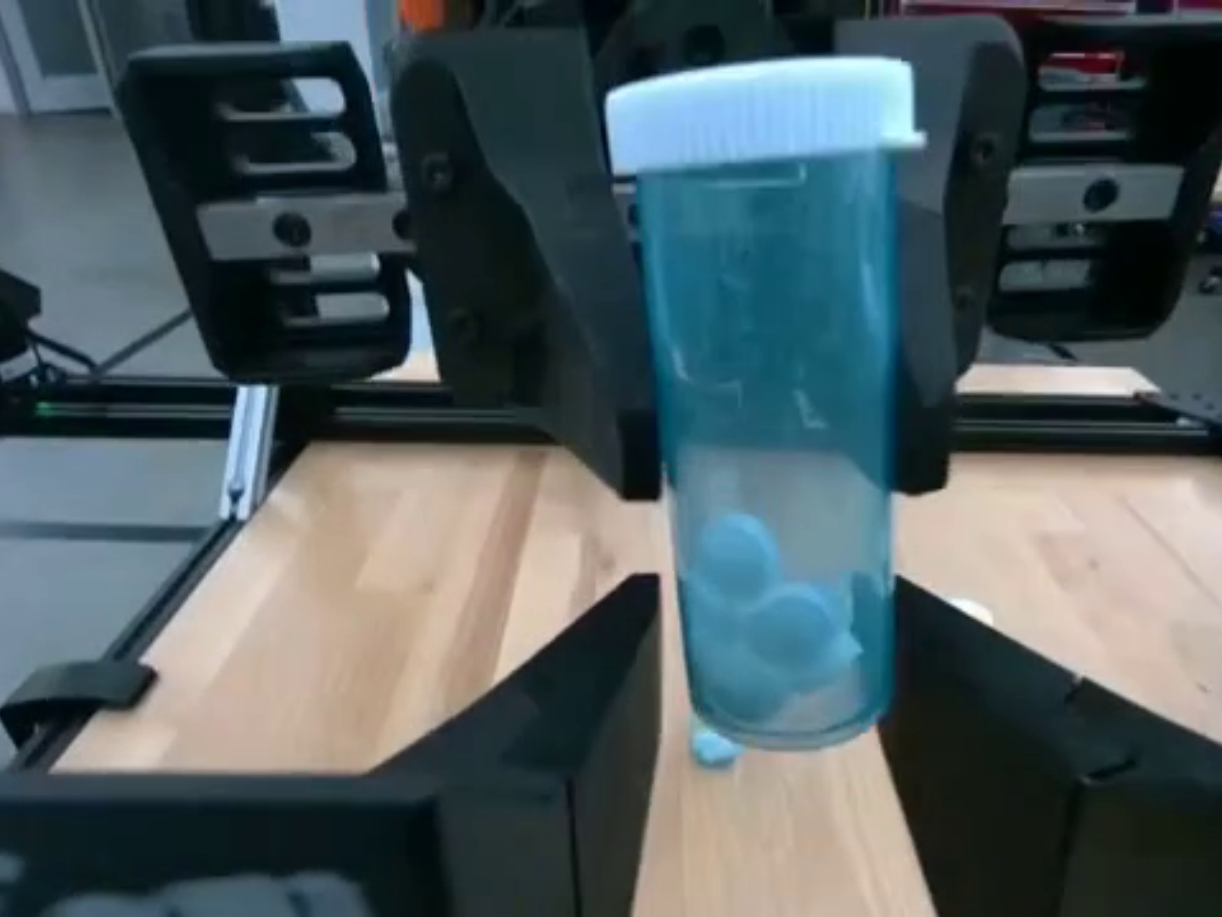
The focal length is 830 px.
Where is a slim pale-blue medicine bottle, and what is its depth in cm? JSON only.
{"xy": [754, 143], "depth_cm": 6.9}
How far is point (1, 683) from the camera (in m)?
1.522
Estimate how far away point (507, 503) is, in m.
0.565
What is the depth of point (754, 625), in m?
0.084
